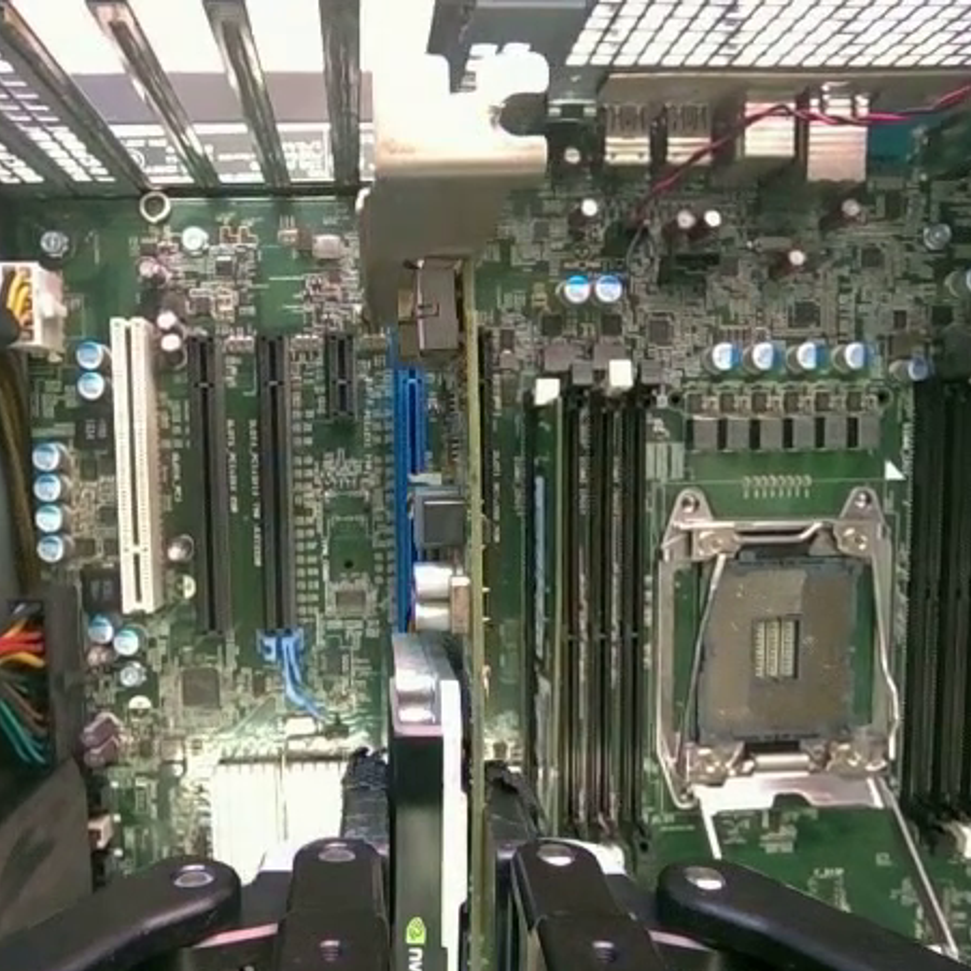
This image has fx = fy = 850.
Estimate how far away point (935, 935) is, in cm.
28.0
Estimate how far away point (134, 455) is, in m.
0.246
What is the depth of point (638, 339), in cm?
26.1
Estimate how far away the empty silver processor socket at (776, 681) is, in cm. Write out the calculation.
Physical size ≈ 8.0 cm
Edge pixels: (775, 518), (778, 770)
Size in the image = √((778 - 775)² + (770 - 518)²) = 252 px
Depth = focal length · physical size / size in the image = 850 · 8.0 / 252 = 27.0 cm
